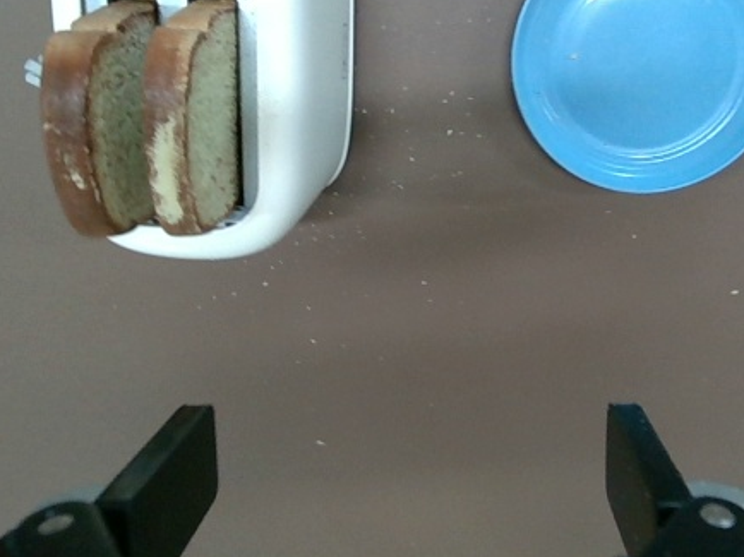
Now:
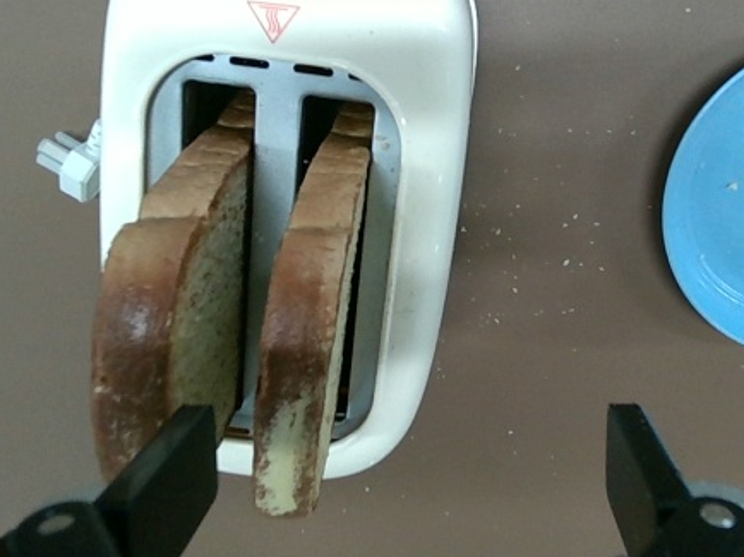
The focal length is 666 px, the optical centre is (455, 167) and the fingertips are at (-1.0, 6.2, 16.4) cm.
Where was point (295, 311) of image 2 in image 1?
[161, 66]
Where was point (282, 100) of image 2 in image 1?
out of view
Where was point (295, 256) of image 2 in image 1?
[162, 37]
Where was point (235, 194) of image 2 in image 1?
[143, 34]
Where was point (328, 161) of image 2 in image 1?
[200, 3]
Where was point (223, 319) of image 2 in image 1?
[136, 111]
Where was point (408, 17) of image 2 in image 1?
out of view
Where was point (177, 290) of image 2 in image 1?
[92, 66]
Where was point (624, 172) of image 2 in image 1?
[486, 54]
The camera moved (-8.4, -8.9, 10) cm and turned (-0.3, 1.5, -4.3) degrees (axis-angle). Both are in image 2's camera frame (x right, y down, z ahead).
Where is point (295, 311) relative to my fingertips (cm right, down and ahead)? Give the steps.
In image 1: (161, 66)
Lens distortion: small
With the camera's turn undone = (161, 66) rotated by (0.3, -1.5, 4.3) degrees = (148, 39)
Disparity in y = 39 - 311 = -272 px
Pixels from centre = 39 - 167 = -128 px
Depth = (focal length · move down - pixels from centre · move ahead) / disparity = (666 · (-8.9) - (-128) · 10) / (-272) = (-5927.4 - (-1280)) / (-272) = -4647.4 / (-272) = 17.1 cm
Right of the camera = (x - centre x) · depth / focal length = (295 - 455) · 17.1 / 666 = -4.1 cm
Down from the camera = (y - centre y) · depth / focal length = (311 - 167) · 17.1 / 666 = 3.7 cm
Offset = (right, down, depth) - fingertips = (-4.1, 3.7, 17.1) - (-1.0, 6.2, 16.4) = (-3.1, -2.5, 0.7) cm
Between the fingers? no
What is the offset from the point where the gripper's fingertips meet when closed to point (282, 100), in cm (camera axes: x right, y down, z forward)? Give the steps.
In image 1: out of view, so can't triangulate
Depth by eye ≈ 22.9 cm
Right of the camera = (x - centre x) · depth / focal length = (282 - 455) · 22.9 / 666 = -5.9 cm
Down from the camera = (y - centre y) · depth / focal length = (100 - 167) · 22.9 / 666 = -2.3 cm
Offset = (right, down, depth) - fingertips = (-5.9, -2.3, 22.9) - (-1.0, 6.2, 16.4) = (-4.9, -8.5, 6.5) cm
Between the fingers? no
